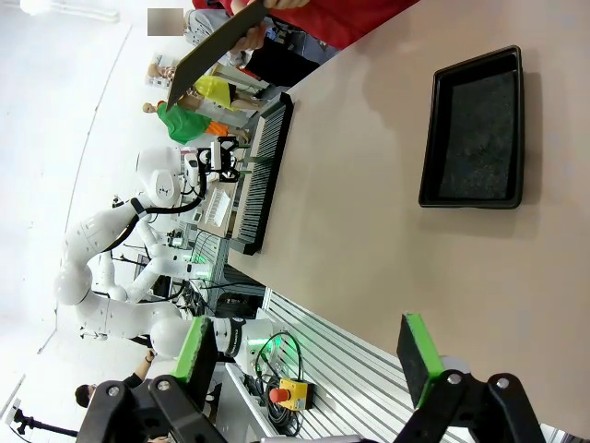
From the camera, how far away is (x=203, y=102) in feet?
14.29

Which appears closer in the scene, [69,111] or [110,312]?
[110,312]

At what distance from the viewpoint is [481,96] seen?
33.7 centimetres

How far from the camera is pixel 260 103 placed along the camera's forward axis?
4.46 m

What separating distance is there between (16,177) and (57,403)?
3433mm

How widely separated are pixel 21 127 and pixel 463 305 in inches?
232.45

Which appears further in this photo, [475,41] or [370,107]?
[370,107]

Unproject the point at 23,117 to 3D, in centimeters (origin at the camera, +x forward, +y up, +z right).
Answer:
(373.1, 174.3, -431.2)

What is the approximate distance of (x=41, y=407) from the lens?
259.3 centimetres

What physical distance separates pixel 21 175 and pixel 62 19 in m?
2.68

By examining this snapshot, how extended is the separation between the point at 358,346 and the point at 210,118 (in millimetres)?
4646

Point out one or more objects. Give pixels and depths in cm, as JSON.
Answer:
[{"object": "tray", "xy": [474, 128], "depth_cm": 34.3}]

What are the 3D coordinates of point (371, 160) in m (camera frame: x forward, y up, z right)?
(0.546, 0.116, 0.128)

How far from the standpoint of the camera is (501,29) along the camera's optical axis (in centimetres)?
32.4

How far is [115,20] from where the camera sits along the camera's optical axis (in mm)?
4111

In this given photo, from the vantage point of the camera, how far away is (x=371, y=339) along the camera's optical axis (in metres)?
0.45

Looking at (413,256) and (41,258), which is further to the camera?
(41,258)

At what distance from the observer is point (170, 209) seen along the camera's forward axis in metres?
0.95
